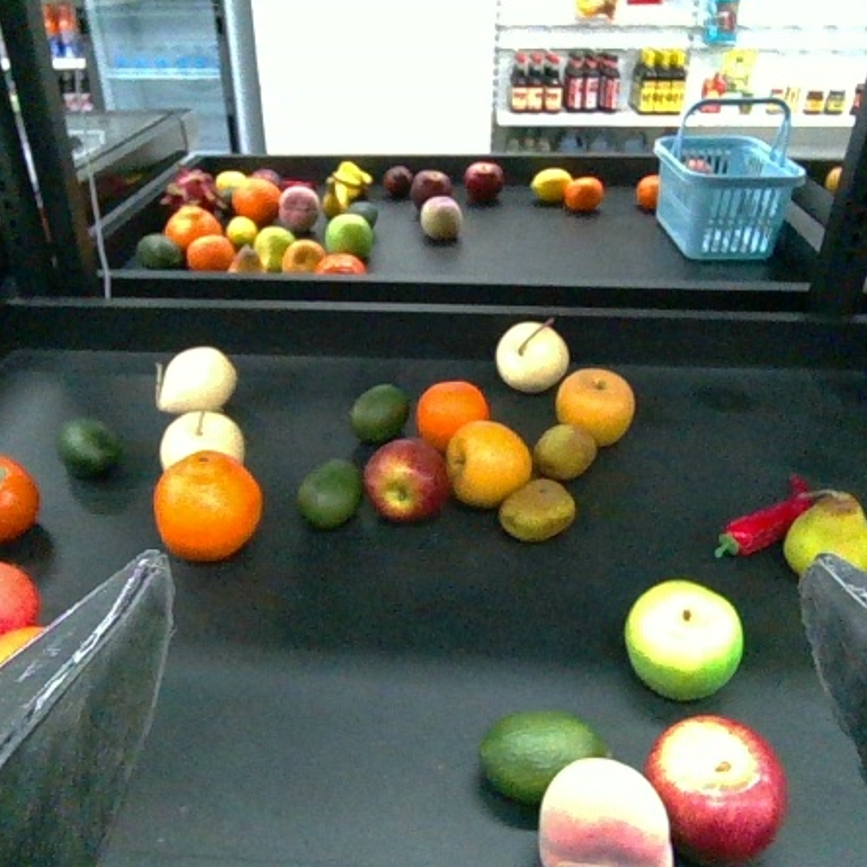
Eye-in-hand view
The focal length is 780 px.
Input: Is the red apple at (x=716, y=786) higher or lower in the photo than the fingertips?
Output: lower
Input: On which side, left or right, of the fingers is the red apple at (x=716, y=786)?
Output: right
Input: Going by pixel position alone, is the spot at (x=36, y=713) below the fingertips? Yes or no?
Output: yes
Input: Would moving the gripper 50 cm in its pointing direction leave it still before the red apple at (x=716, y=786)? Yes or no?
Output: no
